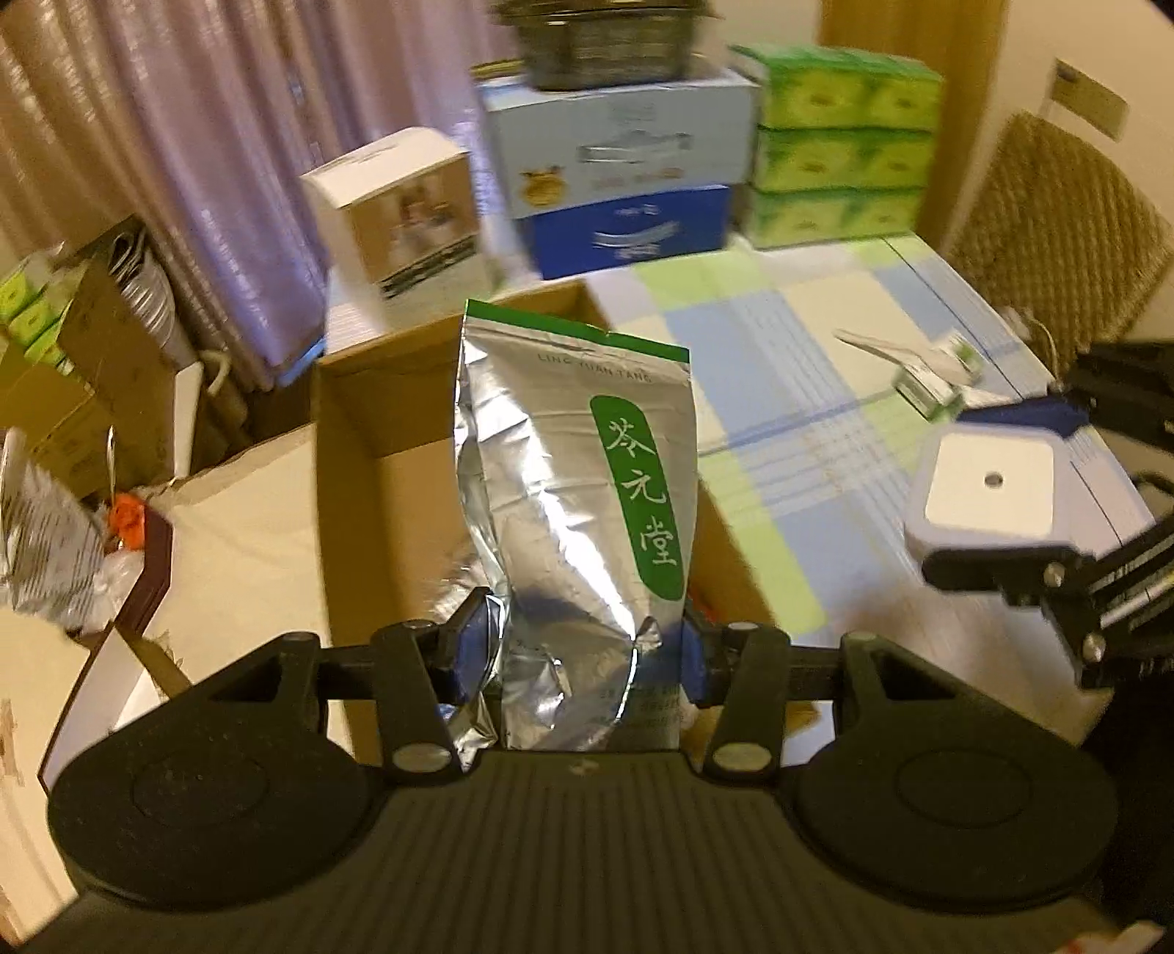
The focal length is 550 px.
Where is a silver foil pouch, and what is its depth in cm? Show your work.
Position in the image: (577, 422)
Opposite edges: (468, 525), (693, 525)
Apparent size = 693 − 468 = 225 px
Actual size ≈ 5.7 cm
Depth = focal length × actual size ÷ apparent size = 550 × 5.7 ÷ 225 = 13.9 cm
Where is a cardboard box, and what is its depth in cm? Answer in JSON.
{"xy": [564, 150], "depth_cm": 46.3}
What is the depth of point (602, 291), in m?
0.575
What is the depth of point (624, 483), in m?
0.138
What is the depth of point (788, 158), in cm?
50.6
